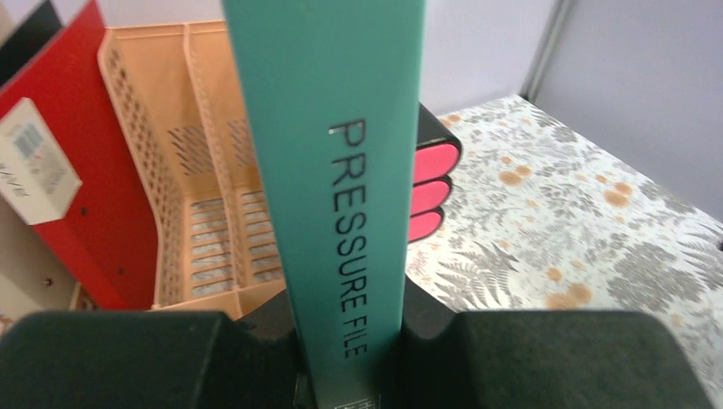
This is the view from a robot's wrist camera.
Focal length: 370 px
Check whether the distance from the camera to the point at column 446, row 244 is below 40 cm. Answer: No
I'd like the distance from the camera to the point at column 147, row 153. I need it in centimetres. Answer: 45
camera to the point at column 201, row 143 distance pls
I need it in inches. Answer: 21
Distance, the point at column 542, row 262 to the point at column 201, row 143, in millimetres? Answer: 529
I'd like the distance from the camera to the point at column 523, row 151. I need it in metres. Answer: 0.73
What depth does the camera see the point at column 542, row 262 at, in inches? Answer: 21
